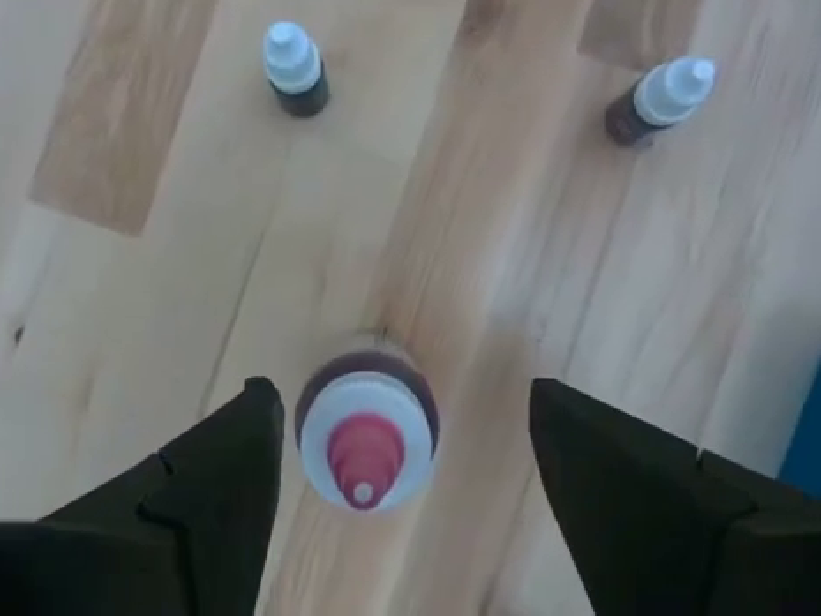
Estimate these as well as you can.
Operator: Teleop check — nudging the hand 3.5 cm forward, would it still be short of the small white-capped bottle seen at (659,103)? (Y/N)
Robot: Y.
Operator: which way to nudge the arm for the small white-capped bottle seen at (659,103), left or right
Tell me briefly.
Robot: Right for the small white-capped bottle seen at (659,103).
Operator: Quick one: in the hand's frame, is the small white-capped bottle seen at (659,103) up or down from the tool line, and how far, in cm? Answer in a sentence.
Robot: Nudge it 5.2 cm up.
